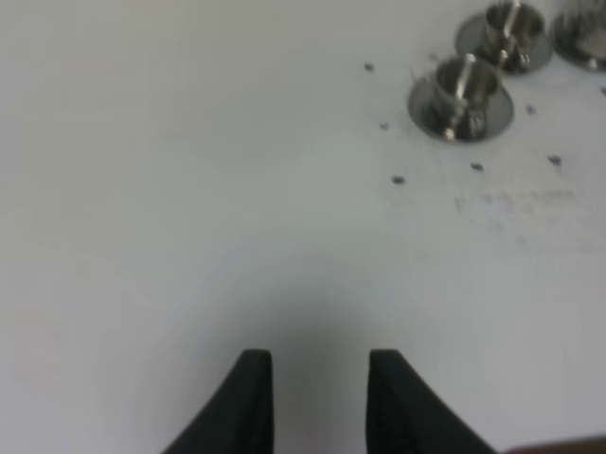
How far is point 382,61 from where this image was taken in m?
0.572

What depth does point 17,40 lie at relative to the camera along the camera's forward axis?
0.581 m

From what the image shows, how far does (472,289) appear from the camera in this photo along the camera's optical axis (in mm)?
440

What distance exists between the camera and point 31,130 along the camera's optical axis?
0.520 meters

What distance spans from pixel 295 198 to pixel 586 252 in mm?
236

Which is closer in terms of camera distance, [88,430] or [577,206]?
[88,430]

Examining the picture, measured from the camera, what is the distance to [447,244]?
462mm

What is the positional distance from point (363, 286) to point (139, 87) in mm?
290

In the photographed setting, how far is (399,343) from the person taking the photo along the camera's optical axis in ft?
1.371

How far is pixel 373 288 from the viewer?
44.1 centimetres

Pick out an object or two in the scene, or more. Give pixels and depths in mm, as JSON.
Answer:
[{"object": "cups", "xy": [465, 88], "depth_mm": 518}]

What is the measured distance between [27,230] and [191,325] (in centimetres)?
16.1

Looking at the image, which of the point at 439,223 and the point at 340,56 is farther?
the point at 340,56

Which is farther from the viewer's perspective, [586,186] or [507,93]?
[507,93]

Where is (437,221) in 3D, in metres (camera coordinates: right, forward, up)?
(0.107, 0.473, 0.007)

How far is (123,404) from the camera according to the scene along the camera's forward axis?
39.4 cm

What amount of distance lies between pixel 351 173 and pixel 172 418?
0.801 feet

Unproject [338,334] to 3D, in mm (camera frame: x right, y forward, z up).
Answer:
(22, 421, -76)
